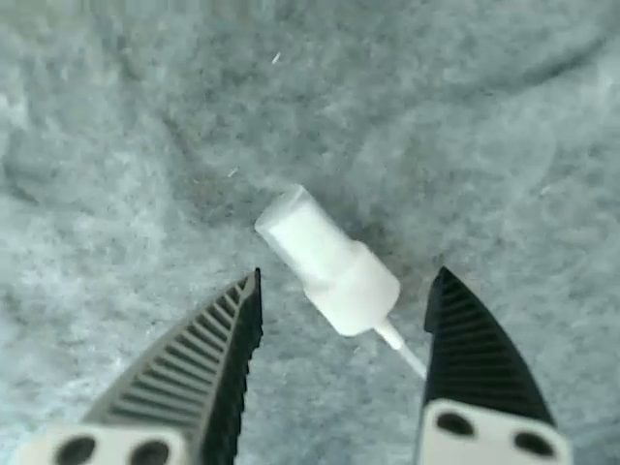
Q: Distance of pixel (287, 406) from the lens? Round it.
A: Pixel (287, 406) sits about 17cm away.
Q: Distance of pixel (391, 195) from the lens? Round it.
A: Pixel (391, 195) sits about 14cm away.
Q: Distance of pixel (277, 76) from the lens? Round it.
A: Pixel (277, 76) sits about 13cm away.
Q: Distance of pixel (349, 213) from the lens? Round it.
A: Pixel (349, 213) sits about 14cm away.
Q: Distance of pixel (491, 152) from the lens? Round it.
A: Pixel (491, 152) sits about 13cm away.
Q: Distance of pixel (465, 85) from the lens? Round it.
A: Pixel (465, 85) sits about 12cm away.
